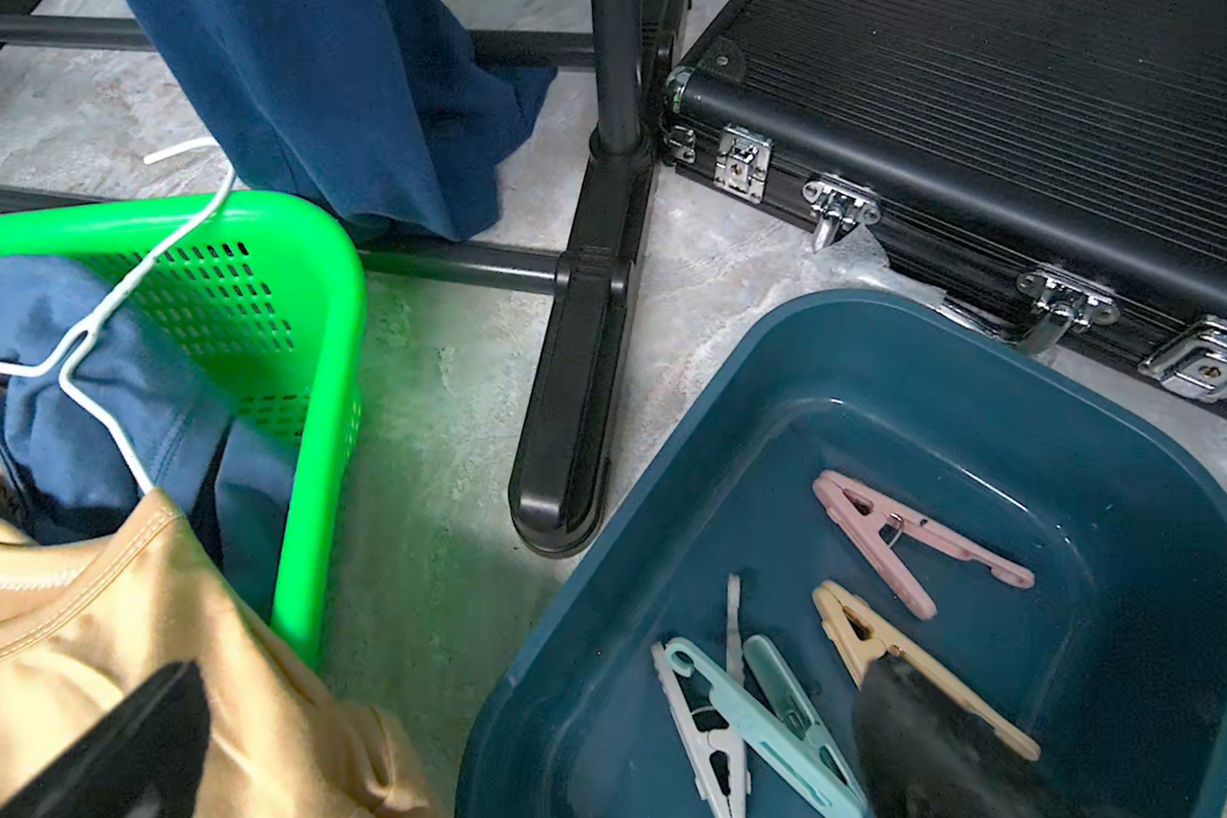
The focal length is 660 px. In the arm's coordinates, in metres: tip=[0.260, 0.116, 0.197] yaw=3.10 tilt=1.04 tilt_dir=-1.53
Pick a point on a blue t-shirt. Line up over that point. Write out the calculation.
Blue t-shirt: at (108, 390)
Going straight down, the gripper lands at: (585, 746)
Error right in the image ≈ -0.182 m
Error up in the image ≈ 0.110 m
Image right, in the arm's axes = (cos(yaw), sin(yaw)) = (cos(3.10), sin(3.10)) = (-0.999, 0.042)
Image up, in the arm's axes = (-sin(yaw), cos(yaw)) = (-0.042, -0.999)
Move = error right × image right + error up × image up = -0.182 × (-0.999, 0.042) + 0.110 × (-0.042, -0.999) = (0.177, -0.118) m
Goal = tip + move = (0.260, 0.116) + (0.177, -0.118) = (0.437, -0.002) m
Length of the move = √(0.177² + (-0.118)²) = 0.213 m
Lined up already (within 0.02 m)? 0.213 ≥ 0.02, so no
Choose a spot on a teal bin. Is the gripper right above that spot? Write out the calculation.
Teal bin: at (577, 656)
Going straight down, the gripper lands at: (585, 746)
Error right in the image ≈ -0.001 m
Error up in the image ≈ 0.026 m
Image right, in the arm's axes = (cos(yaw), sin(yaw)) = (cos(3.10), sin(3.10)) = (-0.999, 0.042)
Image up, in the arm's axes = (-sin(yaw), cos(yaw)) = (-0.042, -0.999)
Move = error right × image right + error up × image up = -0.001 × (-0.999, 0.042) + 0.026 × (-0.042, -0.999) = (0.000, -0.026) m
Goal = tip + move = (0.260, 0.116) + (0.000, -0.026) = (0.260, 0.090) m
Length of the move = √(0.000² + (-0.026)²) = 0.026 m
Lined up (within 0.02 m)? 0.026 ≥ 0.02, so no
